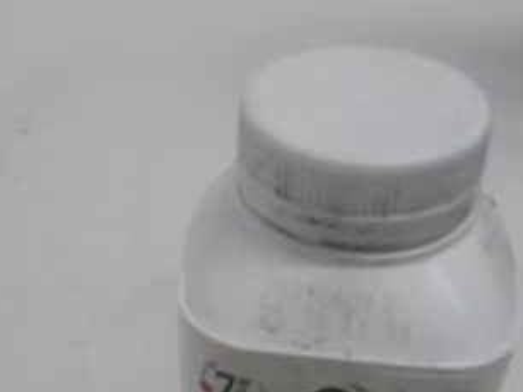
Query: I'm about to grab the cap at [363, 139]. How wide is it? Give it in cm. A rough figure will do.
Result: 4 cm.
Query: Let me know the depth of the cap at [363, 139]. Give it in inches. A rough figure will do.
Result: 5 in.
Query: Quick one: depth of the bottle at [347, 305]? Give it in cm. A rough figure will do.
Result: 13 cm.
